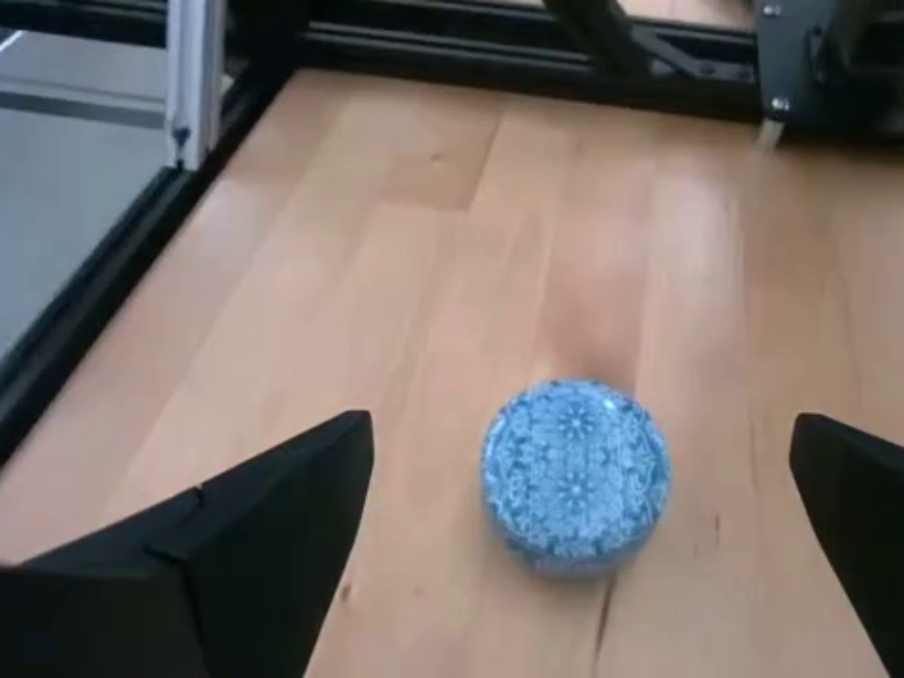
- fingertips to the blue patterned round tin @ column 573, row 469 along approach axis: 7.1cm
